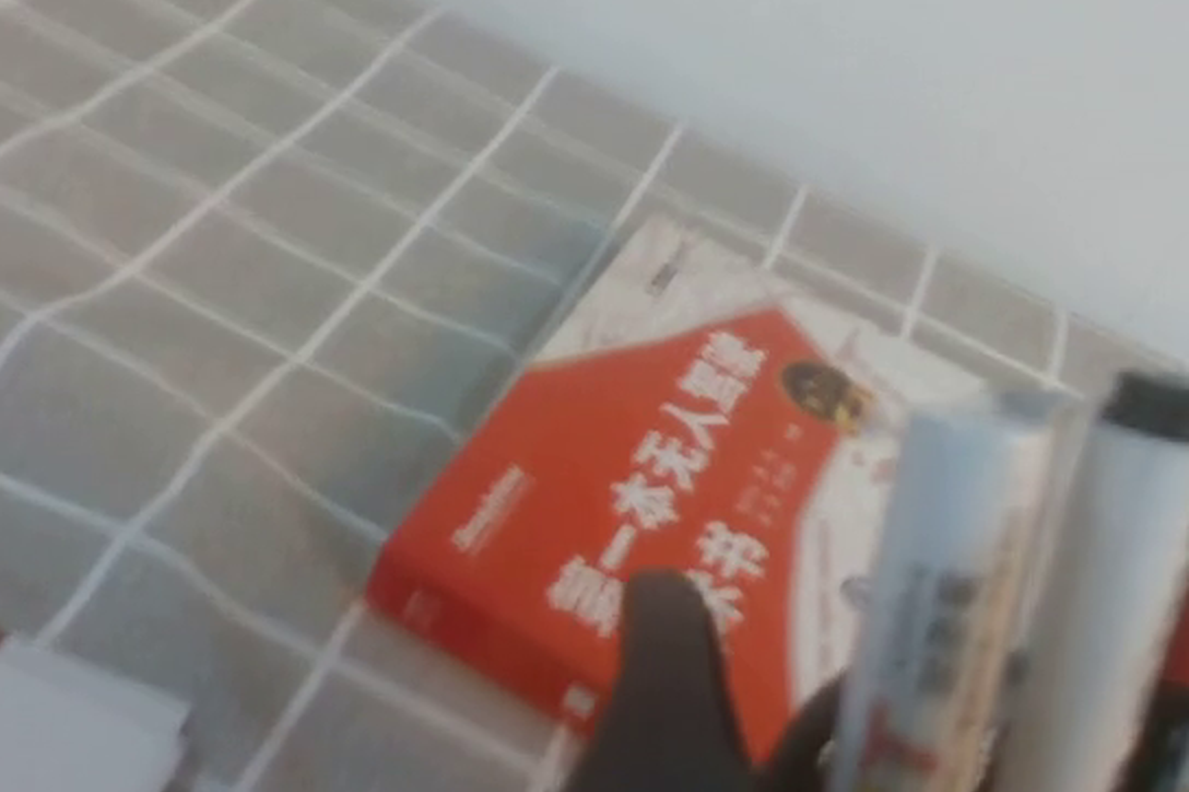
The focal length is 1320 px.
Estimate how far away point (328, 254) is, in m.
0.358
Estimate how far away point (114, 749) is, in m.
0.233
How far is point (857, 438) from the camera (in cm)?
34.4
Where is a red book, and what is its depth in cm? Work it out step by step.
Location: (621, 475)
Edges: (493, 408), (851, 587)
Size in pixels = √((851 − 493)² + (587 − 408)²) = 400 px
Actual size ≈ 9.1 cm
Distance = focal length × actual size ÷ size in pixels = 1320 × 9.1 ÷ 400 = 30.0 cm
